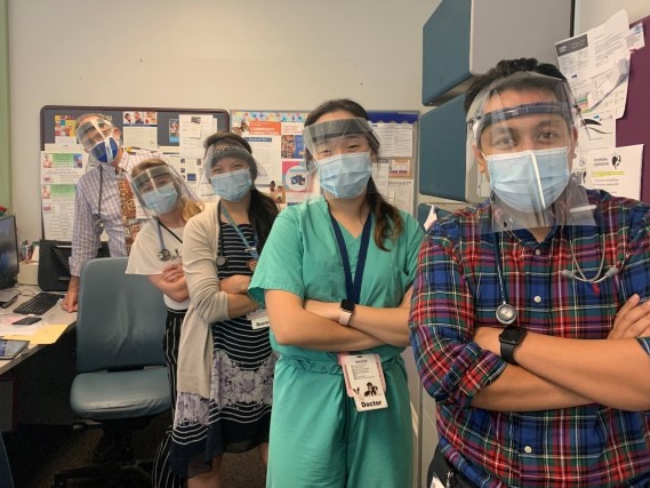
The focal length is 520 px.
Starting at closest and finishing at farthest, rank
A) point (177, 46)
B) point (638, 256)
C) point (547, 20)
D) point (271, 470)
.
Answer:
point (638, 256) → point (271, 470) → point (547, 20) → point (177, 46)

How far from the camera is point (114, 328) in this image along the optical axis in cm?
266

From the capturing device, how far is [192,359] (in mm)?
1816

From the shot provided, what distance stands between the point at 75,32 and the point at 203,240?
260cm

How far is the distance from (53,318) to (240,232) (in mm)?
1479

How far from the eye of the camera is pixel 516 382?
93 cm

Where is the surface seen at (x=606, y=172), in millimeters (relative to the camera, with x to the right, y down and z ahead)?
(782, -201, 1474)

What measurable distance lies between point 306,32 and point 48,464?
3.15 metres

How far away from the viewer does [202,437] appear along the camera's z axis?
187cm

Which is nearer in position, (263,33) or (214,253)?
(214,253)

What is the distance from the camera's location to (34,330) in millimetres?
2481

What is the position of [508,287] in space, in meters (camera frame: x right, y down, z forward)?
(0.35, 0.08, 0.99)

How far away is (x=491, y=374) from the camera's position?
939 mm

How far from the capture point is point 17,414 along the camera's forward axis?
3.14 meters

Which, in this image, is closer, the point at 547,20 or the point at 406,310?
the point at 406,310

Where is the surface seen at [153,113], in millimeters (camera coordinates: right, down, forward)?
(-1207, -917, 3624)

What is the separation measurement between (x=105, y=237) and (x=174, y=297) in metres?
1.73

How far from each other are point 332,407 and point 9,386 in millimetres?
2577

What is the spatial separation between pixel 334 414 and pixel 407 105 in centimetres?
287

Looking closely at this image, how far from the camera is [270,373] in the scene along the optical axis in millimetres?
1864

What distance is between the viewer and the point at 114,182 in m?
3.04

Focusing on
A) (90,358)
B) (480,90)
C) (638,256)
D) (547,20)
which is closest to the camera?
(638,256)

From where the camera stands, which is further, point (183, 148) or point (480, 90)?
point (183, 148)
